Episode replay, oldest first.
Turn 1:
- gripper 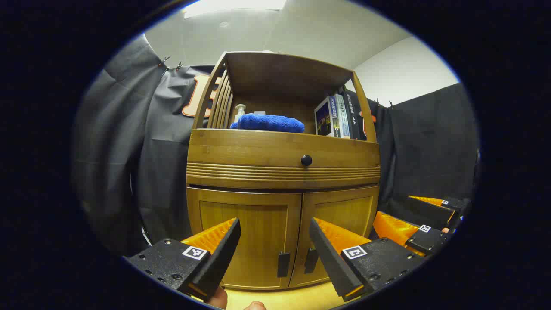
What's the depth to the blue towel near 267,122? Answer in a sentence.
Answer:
The picture puts the blue towel near 267,122 at a depth of 325 mm.
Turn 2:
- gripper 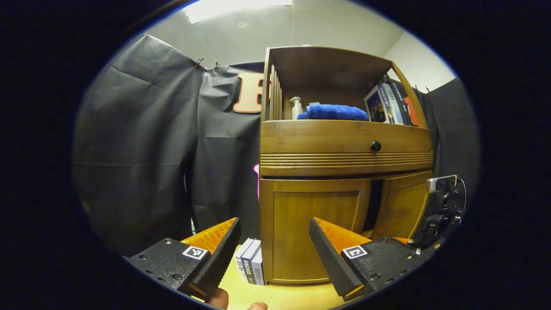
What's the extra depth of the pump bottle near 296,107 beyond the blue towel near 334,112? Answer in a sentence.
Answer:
The front-to-back separation from the blue towel near 334,112 back to the pump bottle near 296,107 is 221 mm.
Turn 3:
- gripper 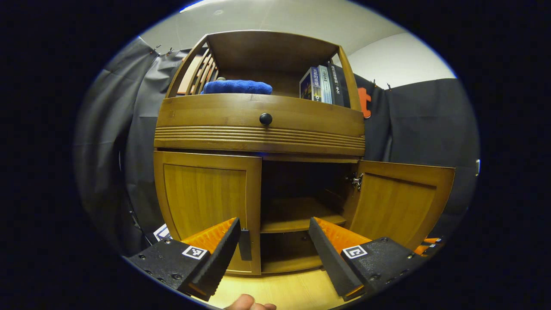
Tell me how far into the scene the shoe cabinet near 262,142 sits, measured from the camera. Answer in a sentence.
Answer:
The camera sees the shoe cabinet near 262,142 at a depth of 273 mm.
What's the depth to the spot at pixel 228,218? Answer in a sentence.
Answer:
In this image, the depth of the spot at pixel 228,218 is roughly 280 mm.
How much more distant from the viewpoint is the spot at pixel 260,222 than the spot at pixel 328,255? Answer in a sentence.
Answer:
In this image, the spot at pixel 260,222 is behind the spot at pixel 328,255 by roughly 267 mm.
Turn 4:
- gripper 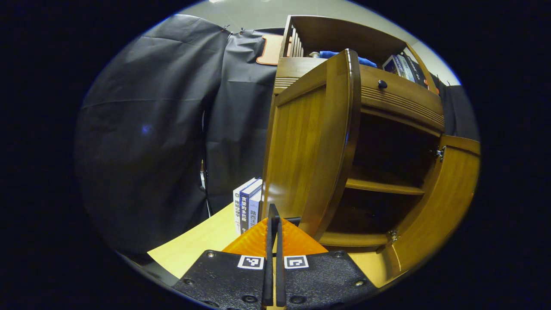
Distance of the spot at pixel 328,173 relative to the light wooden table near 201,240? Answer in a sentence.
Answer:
The Euclidean distance from the light wooden table near 201,240 to the spot at pixel 328,173 measures 574 mm.
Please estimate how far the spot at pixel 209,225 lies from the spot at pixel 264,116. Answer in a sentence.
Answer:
The distance from the spot at pixel 209,225 to the spot at pixel 264,116 is 664 mm.
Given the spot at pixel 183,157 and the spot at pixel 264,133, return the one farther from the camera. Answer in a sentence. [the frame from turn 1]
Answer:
In terms of distance to the camera, between the spot at pixel 183,157 and the spot at pixel 264,133 the larger belongs to the spot at pixel 183,157.
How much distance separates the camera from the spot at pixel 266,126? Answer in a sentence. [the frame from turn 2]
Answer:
The spot at pixel 266,126 appears at a camera distance of 320 mm.
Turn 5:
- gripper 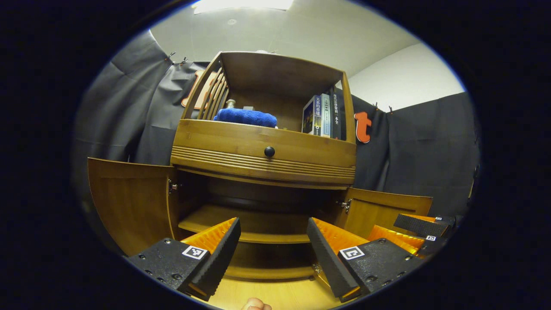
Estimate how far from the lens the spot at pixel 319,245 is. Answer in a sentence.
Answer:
In camera coordinates, the spot at pixel 319,245 has a depth of 89 mm.
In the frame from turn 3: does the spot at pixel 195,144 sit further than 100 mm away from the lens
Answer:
yes
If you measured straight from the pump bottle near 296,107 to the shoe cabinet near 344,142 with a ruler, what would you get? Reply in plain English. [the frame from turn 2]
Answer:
Straight-line distance, the pump bottle near 296,107 to the shoe cabinet near 344,142: 325 mm.
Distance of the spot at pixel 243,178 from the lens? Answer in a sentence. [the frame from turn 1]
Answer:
Relative to the camera, the spot at pixel 243,178 sits at a depth of 271 mm.
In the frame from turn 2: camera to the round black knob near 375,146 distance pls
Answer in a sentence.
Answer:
The scene depth at the round black knob near 375,146 is 254 mm.
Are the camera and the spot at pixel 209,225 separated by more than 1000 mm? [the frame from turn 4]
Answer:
no
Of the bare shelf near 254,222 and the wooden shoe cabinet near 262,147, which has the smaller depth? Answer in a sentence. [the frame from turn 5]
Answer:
Looking at the bare shelf near 254,222 and the wooden shoe cabinet near 262,147, the camera sits closer to the wooden shoe cabinet.
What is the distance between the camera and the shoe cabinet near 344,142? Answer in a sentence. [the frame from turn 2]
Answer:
The picture puts the shoe cabinet near 344,142 at a depth of 281 mm.
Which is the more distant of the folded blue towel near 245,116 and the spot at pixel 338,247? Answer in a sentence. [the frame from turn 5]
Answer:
Of the folded blue towel near 245,116 and the spot at pixel 338,247, the one sitting further away is the folded blue towel near 245,116.
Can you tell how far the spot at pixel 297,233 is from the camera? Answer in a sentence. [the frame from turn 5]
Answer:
The camera is separated from the spot at pixel 297,233 by 404 mm.
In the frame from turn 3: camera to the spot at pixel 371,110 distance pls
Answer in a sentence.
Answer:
The z-distance from the camera to the spot at pixel 371,110 is 750 mm.
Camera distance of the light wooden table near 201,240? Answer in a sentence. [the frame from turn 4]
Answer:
Measured from the camera, the light wooden table near 201,240 is 391 mm away.
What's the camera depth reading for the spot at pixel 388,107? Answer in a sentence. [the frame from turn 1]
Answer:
The depth of the spot at pixel 388,107 is 837 mm.
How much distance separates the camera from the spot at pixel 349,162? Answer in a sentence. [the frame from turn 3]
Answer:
In camera coordinates, the spot at pixel 349,162 has a depth of 308 mm.
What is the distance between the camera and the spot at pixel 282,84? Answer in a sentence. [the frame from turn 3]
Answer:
The depth of the spot at pixel 282,84 is 638 mm.
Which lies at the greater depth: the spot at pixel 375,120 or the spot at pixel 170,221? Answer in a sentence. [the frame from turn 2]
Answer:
From the camera's viewpoint, the farther of the spot at pixel 375,120 and the spot at pixel 170,221 is the spot at pixel 375,120.
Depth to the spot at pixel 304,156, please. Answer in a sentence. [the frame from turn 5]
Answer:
The z-distance from the camera to the spot at pixel 304,156 is 345 mm.
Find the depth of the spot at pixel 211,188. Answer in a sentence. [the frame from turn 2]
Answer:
The z-distance from the camera to the spot at pixel 211,188 is 567 mm.
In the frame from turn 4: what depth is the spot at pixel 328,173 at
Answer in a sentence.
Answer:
In camera coordinates, the spot at pixel 328,173 has a depth of 119 mm.
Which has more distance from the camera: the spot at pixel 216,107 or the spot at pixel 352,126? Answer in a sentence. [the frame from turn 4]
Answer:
Given the spot at pixel 352,126 and the spot at pixel 216,107, the farther one from the lens is the spot at pixel 216,107.
